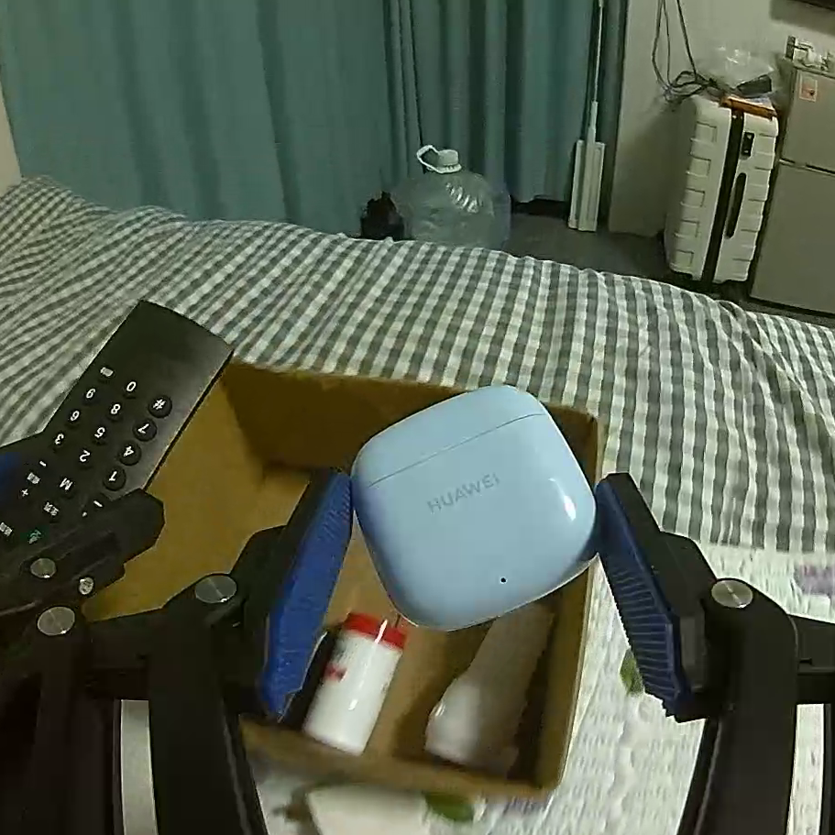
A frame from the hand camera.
Prompt: distance the remote at 109,444 and the red cap at 373,630
Answer in millimeters.
Response: About 183 millimetres.

Prompt: What's the camera depth reading for the red cap at 373,630 in millimeters?
Response: Somewhere near 266 millimetres.

Prompt: Width across the light blue earbud case at 476,508, please. Answer in millimeters.
Response: Approximately 47 millimetres.

Prompt: What is the distance between the camera and the remote at 109,444 in millimeters?
Response: Its depth is about 142 millimetres.

